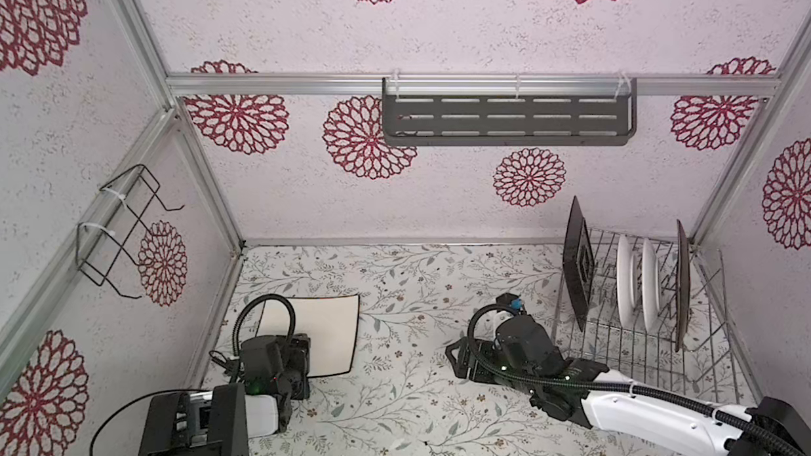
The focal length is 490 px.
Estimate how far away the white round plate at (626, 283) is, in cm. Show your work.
Physical span ≈ 17.9 cm
Endpoints: (626, 239), (626, 327)
Span in pixels = 327 - 239 = 88 px
Distance from the camera = focal length * physical span / span in pixels = 490 * 17.9 / 88 = 99.7 cm
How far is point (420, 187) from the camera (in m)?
1.158
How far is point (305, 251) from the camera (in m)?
1.222
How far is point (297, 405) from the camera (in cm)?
95.6
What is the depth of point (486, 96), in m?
0.945
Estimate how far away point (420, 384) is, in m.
0.987
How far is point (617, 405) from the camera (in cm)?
57.1
